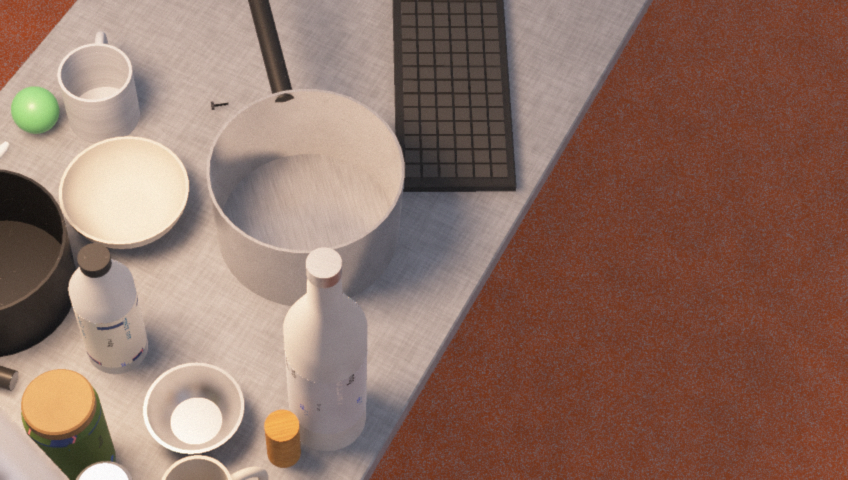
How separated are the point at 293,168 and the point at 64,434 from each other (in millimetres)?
442

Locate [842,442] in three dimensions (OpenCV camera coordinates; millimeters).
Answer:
(640, 310, 2454)

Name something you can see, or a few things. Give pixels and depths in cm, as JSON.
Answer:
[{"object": "bowl", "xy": [193, 408], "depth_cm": 159.8}, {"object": "mug", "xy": [99, 81], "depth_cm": 179.1}]

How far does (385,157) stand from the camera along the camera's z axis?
5.555 feet

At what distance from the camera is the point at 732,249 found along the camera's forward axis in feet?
8.620

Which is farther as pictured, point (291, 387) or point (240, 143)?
point (240, 143)

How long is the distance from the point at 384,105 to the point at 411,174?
110 millimetres

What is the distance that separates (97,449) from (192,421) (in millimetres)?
123

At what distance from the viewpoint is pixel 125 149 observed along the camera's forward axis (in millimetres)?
1723

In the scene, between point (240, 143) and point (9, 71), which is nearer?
point (240, 143)

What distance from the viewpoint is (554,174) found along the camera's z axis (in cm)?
269.1

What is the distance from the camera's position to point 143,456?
1.574 meters

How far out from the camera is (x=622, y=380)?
2494 millimetres

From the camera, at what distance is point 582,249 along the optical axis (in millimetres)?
2616

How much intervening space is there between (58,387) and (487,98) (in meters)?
0.605

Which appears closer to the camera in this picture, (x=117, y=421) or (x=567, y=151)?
(x=117, y=421)

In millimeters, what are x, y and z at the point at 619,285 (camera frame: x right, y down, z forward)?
(315, 73, 2583)

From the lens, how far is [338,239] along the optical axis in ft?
5.604
